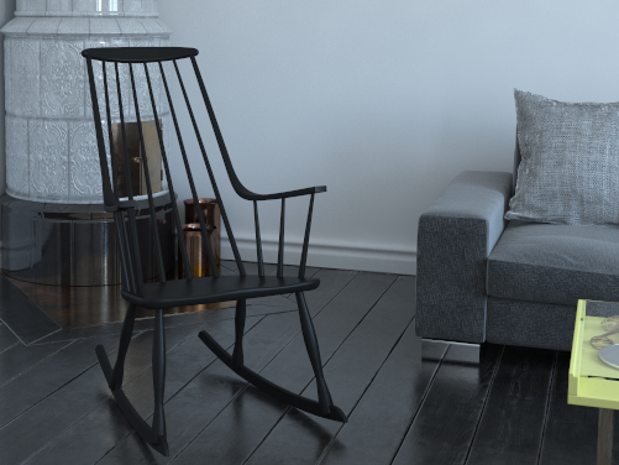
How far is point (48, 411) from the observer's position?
3.08 m

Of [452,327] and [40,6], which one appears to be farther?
[40,6]

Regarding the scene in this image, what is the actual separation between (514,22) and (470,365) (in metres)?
1.58

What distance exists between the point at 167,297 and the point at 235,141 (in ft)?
7.06

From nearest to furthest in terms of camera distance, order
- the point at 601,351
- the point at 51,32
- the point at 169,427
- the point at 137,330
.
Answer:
the point at 169,427 → the point at 137,330 → the point at 51,32 → the point at 601,351

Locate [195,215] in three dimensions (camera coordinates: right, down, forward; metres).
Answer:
(-0.50, -0.07, 4.74)

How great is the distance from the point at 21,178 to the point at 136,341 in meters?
1.11

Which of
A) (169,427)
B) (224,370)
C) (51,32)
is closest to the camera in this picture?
(169,427)

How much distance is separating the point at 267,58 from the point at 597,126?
1.54 meters

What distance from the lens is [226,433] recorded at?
2956 millimetres

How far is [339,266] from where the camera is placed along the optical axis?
481cm

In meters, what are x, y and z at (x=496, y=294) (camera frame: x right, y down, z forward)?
(0.58, 0.19, 3.46)

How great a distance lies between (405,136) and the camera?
15.2ft

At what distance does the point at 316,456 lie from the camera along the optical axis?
9.28 feet

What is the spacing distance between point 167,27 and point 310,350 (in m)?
2.02

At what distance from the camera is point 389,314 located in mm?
4123

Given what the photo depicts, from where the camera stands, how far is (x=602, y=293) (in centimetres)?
336

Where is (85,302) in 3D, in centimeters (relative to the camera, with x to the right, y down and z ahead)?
(-86, 27, 418)

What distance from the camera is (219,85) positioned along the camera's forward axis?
4.81 meters

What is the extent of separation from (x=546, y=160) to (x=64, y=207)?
6.22 ft

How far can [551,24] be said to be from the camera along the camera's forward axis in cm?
439

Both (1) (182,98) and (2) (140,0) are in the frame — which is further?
(1) (182,98)
